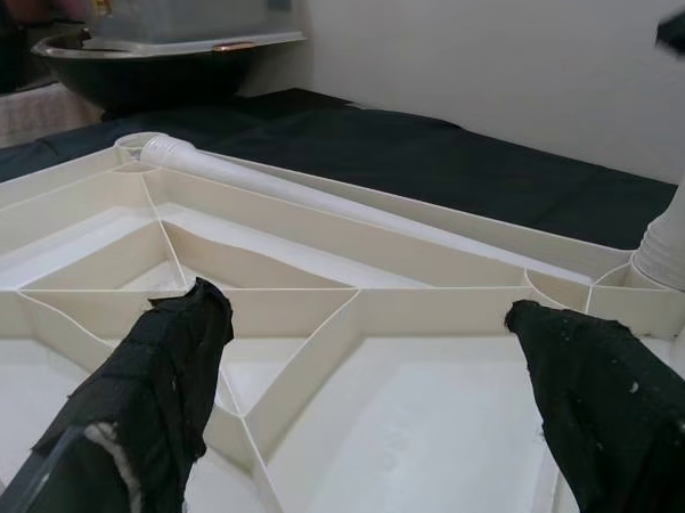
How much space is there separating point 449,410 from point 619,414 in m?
0.152

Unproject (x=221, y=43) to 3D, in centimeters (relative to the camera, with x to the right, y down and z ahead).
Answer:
(-18.4, -32.4, 70.6)

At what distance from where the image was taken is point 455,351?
9.63 inches

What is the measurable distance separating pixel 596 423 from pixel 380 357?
175 mm

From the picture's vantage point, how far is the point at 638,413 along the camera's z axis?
0.064 m

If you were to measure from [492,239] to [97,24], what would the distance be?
2.415 feet

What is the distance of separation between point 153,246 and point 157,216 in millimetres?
49

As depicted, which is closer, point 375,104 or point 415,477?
point 415,477

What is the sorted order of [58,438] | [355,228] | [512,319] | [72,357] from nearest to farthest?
[58,438] < [512,319] < [72,357] < [355,228]

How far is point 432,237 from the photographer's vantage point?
0.977 feet

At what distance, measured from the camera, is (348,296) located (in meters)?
0.248

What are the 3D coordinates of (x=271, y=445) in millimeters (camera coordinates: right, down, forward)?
(-30, 82, 200)

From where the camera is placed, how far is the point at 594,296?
24.1 cm

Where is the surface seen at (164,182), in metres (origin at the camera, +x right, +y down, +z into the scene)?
(-0.153, -0.063, 0.401)

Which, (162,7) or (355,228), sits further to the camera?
(162,7)

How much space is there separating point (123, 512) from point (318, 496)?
13.8 centimetres

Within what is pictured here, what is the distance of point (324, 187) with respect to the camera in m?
0.360

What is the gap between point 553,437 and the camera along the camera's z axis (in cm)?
8.4

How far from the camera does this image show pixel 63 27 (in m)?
0.851

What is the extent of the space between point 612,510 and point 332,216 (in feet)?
0.881

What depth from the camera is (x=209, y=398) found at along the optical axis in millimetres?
88

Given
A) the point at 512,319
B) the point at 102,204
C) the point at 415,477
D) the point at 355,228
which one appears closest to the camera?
the point at 512,319

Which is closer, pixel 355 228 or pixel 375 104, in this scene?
pixel 355 228
